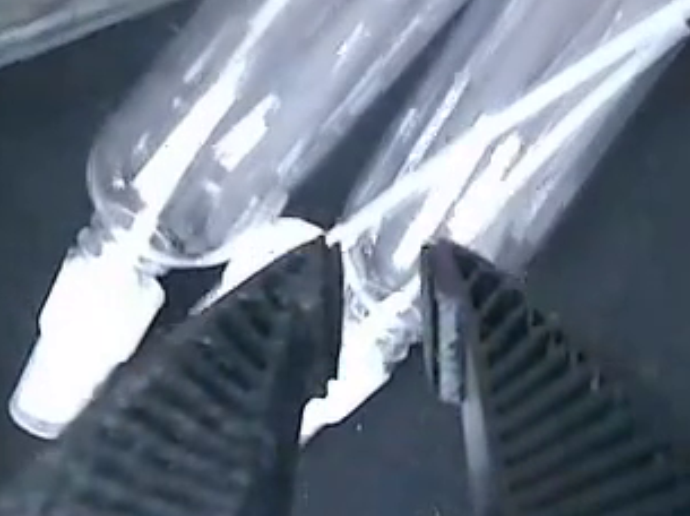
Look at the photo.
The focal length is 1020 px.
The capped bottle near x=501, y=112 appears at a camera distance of 22.7 cm.
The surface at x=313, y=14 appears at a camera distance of 21.9 cm.
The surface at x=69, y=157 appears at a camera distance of 25.6 cm.
